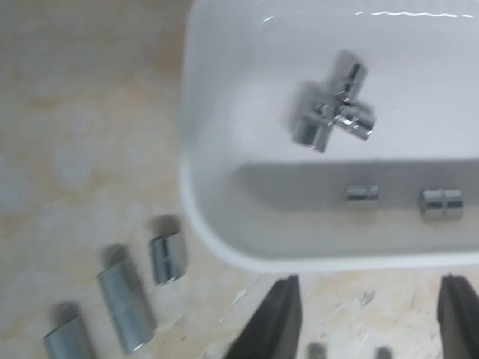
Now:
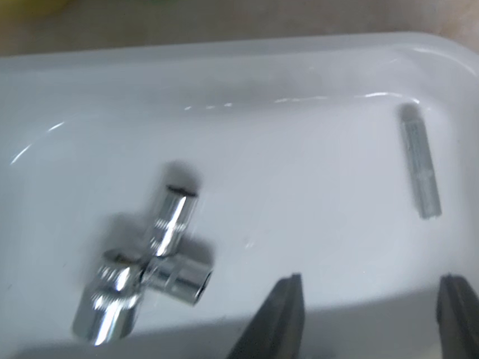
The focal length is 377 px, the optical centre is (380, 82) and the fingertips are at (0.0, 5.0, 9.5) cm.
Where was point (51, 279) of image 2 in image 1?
[265, 119]
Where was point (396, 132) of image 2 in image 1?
out of view
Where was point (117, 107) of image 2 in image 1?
[318, 6]
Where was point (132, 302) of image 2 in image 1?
[329, 129]
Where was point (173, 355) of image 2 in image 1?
[342, 180]
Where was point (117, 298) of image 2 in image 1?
[324, 119]
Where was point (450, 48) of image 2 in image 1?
out of view
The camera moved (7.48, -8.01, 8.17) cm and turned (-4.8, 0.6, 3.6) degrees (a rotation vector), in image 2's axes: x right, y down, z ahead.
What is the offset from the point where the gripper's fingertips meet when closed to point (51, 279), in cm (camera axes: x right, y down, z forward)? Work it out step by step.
Same point in image 1: (265, 119)
Lens distortion: small
With the camera's turn undone = (265, 119) rotated by (4.8, -0.6, -3.6) degrees = (263, 95)
Parallax in x = 263 − 51 = 212 px
Pixels from centre = 263 − 380 = -117 px
Depth = (focal length × move right − pixels from centre × move ahead) ÷ parallax = (377 × 7.48 − (-117) × 8.17) ÷ 212 = (2819.96 − (-955.89)) ÷ 212 = 3775.85 ÷ 212 = 17.8 cm
Right of the camera ≈ -15.6 cm
Down from the camera ≈ 8.8 cm
Offset = (right, down, depth) − fingertips = (-15.6, 8.8, 17.8) − (0.0, 5.0, 9.5) = (-15.6, 3.8, 8.3) cm
Would the fingertips close on that exact spot? no
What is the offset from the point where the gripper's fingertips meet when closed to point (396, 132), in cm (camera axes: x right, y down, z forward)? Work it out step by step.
Same point in image 1: out of view, so can't triangulate
Depth ≈ 20.0 cm
Right of the camera ≈ 0.8 cm
Down from the camera ≈ 2.5 cm
Offset = (right, down, depth) − fingertips = (0.8, 2.5, 20.0) − (0.0, 5.0, 9.5) = (0.8, -2.5, 10.5) cm
Would the fingertips close on that exact spot? no
